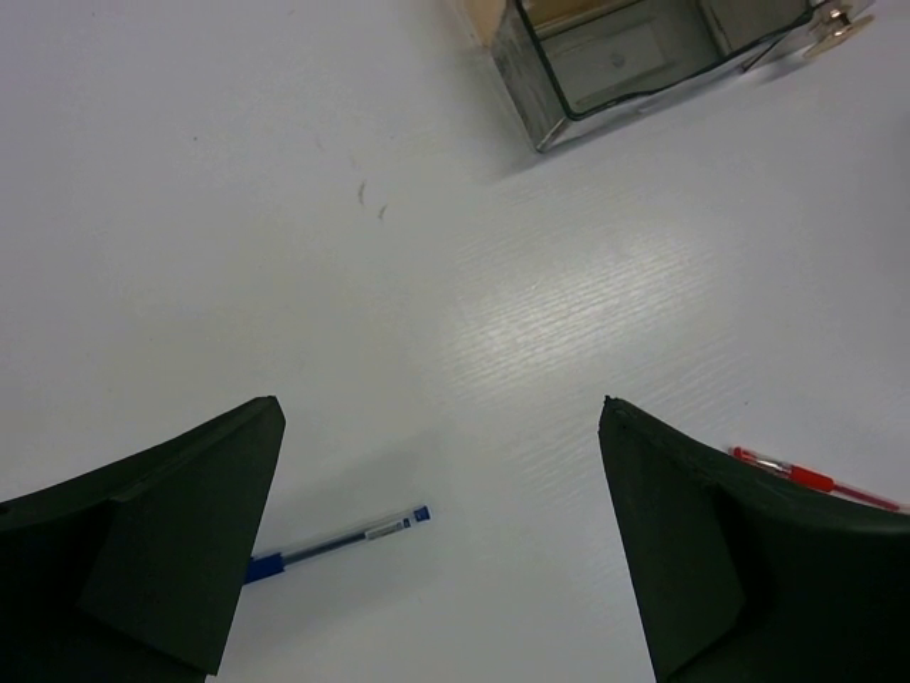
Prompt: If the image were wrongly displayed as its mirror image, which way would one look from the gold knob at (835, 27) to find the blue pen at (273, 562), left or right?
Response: right

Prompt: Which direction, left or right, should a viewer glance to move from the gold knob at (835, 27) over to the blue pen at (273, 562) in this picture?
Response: left

